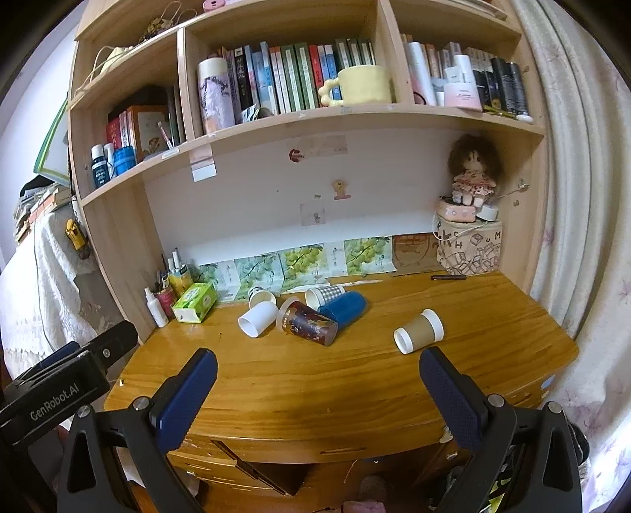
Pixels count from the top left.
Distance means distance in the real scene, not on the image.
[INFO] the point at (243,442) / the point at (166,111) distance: 0.862 m
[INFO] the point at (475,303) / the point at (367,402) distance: 0.383 m
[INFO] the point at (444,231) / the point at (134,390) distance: 0.927 m
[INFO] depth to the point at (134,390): 0.407 m
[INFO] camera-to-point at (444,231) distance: 0.635 m
